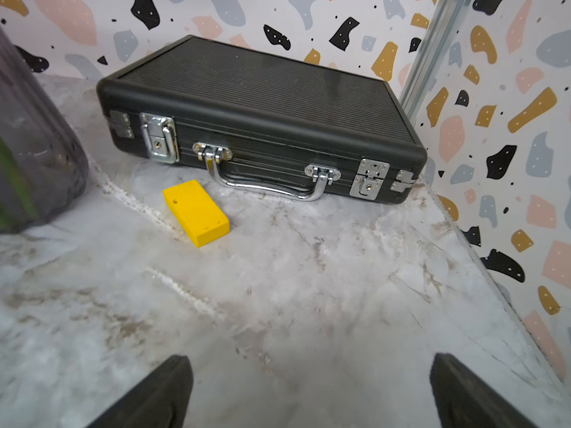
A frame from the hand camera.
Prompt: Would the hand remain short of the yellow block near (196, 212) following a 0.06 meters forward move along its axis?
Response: Yes.

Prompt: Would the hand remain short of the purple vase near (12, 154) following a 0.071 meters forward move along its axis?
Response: Yes.

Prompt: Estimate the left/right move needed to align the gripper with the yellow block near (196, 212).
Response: Roughly 3.8 inches to the left for the yellow block near (196, 212).

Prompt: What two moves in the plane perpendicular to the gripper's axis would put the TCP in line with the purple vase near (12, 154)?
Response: In the gripper frame, pointing the fingers straight at the purple vase near (12, 154) calls for a shift of 7.2 inches to the left and 2.1 inches up.

